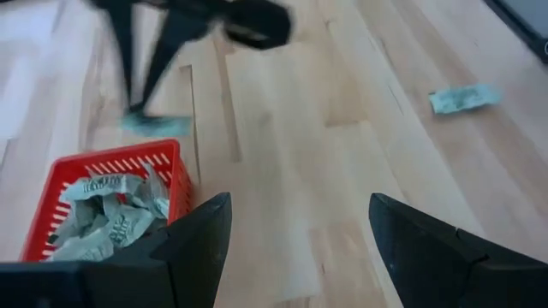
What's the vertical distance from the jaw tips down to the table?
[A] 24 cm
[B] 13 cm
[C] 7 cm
[B] 13 cm
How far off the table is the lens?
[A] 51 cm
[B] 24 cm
[B] 24 cm
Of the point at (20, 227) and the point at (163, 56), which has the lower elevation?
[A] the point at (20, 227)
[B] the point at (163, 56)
[A] the point at (20, 227)
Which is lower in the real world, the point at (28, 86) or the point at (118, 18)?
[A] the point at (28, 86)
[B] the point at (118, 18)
[A] the point at (28, 86)
